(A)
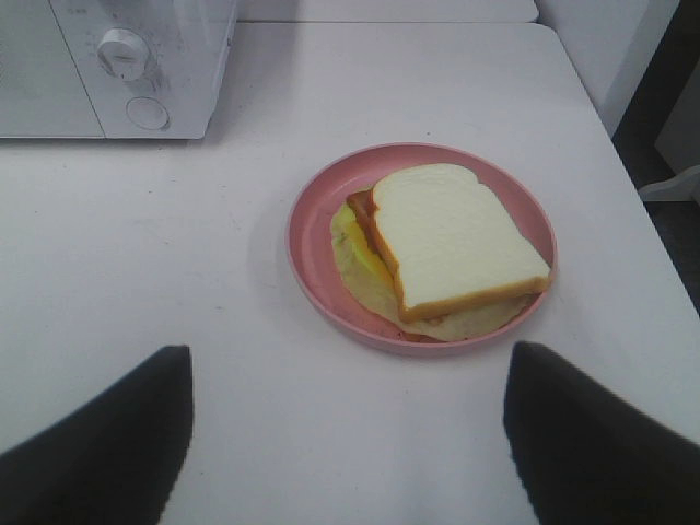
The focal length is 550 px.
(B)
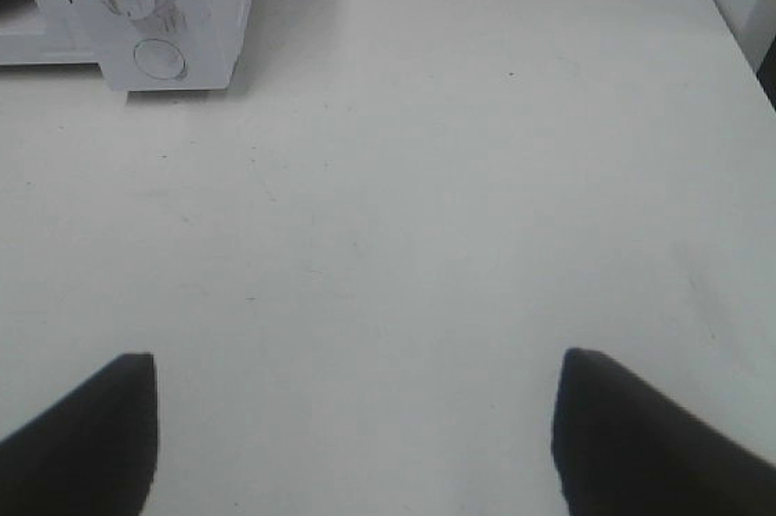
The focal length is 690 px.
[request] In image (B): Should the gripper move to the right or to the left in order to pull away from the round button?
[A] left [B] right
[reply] [B]
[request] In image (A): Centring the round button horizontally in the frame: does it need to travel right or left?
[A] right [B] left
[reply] [A]
